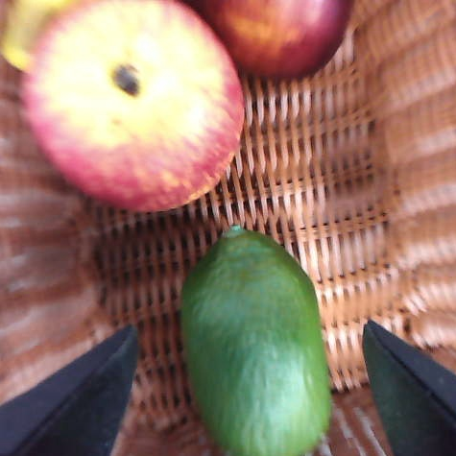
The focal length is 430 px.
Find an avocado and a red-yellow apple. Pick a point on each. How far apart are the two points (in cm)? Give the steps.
Avocado: pixel (250, 316), depth ≈ 14.0 cm
Red-yellow apple: pixel (132, 93), depth ≈ 12.7 cm
Difference in the image plane ≈ 7.5 cm
Depth difference = 14.0 - 12.7 = 1.3 cm
Distance = sqrt(difference in the image plane^2 + depth difference^2) = sqrt(7.5^2 + 1.3^2) = 7.6 cm
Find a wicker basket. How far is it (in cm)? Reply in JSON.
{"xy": [386, 165], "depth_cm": 19.6}
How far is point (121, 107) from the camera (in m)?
0.127
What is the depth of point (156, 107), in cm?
12.8
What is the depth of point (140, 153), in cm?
13.0
